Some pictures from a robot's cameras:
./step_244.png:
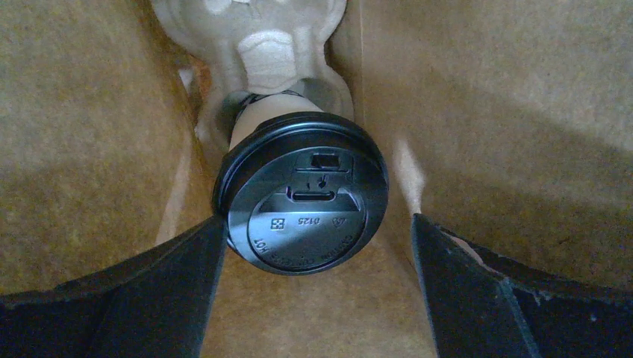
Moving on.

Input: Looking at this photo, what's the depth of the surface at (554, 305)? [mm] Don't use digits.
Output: Fifty-eight millimetres
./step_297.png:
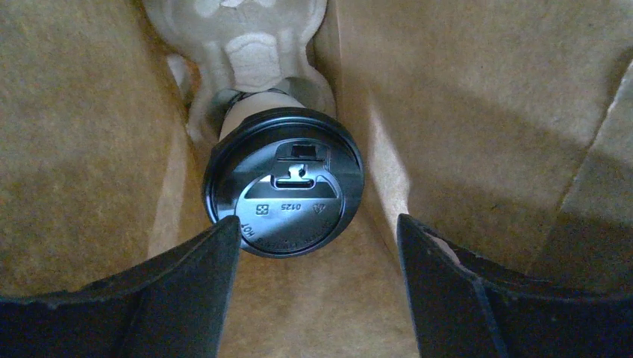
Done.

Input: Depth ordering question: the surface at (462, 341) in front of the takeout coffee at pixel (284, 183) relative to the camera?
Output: Yes
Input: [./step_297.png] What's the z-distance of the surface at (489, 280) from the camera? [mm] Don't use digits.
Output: Seventy-four millimetres
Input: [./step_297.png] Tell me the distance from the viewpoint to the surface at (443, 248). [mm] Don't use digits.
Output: Ninety-eight millimetres
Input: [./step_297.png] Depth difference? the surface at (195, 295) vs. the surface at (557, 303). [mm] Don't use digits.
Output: Forty-seven millimetres
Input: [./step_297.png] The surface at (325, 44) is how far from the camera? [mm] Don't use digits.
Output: Two hundred forty-seven millimetres
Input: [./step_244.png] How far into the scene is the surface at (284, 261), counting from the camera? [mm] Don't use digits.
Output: One hundred fifty millimetres
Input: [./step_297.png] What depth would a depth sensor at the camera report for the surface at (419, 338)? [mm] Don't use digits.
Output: One hundred sixteen millimetres
